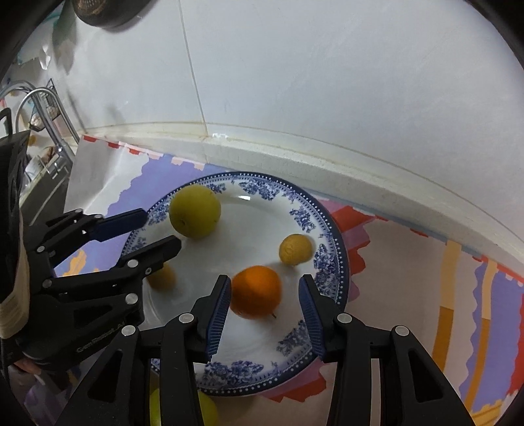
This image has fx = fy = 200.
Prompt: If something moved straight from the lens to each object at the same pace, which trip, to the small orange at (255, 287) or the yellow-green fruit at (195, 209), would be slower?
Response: the yellow-green fruit

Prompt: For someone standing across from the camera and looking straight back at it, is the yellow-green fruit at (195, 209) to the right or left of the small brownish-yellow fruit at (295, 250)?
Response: right

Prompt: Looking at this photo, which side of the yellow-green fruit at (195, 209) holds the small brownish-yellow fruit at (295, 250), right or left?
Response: right

